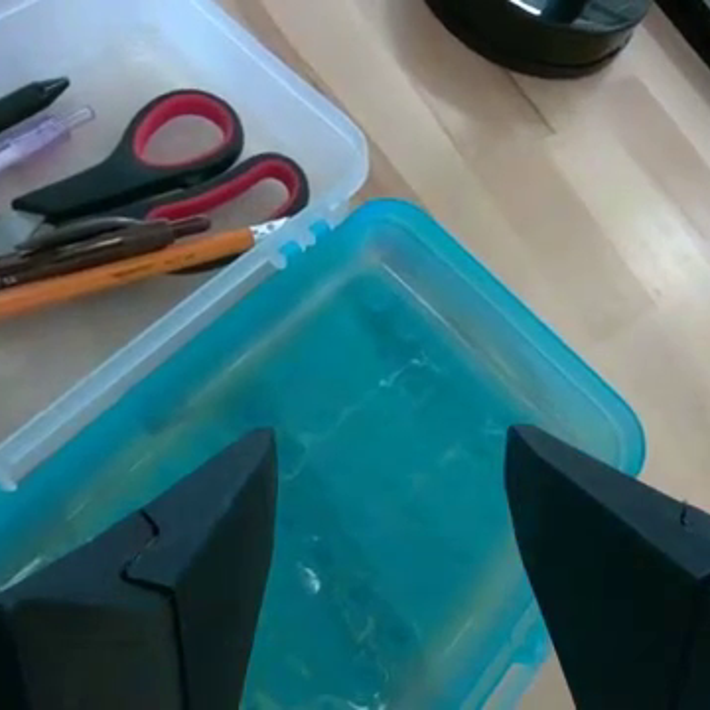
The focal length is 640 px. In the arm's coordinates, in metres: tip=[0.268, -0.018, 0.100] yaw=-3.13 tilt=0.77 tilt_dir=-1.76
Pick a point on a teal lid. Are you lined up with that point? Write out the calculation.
Teal lid: pixel (308, 454)
Where the gripper would land, going straight down: (313, 537)
Offset right in the image ~ -0.003 m
Offset up in the image ~ 0.027 m
Image right, in the arm's axes = (cos(yaw), sin(yaw)) = (cos(-3.13), sin(-3.13)) = (-1.000, -0.012)
Image up, in the arm's axes = (-sin(yaw), cos(yaw)) = (0.012, -1.000)
Move = offset right * image right + offset up * image up = -0.003 * (-1.000, -0.012) + 0.027 * (0.012, -1.000) = (0.003, -0.027) m
New position = tip + move = (0.268, -0.018) + (0.003, -0.027) = (0.271, -0.045) m
Distance to move = sqrt(0.003**2 + (-0.027)**2) = 0.027 m
Lined up (within 0.02 m)? 0.027 >= 0.02, so no
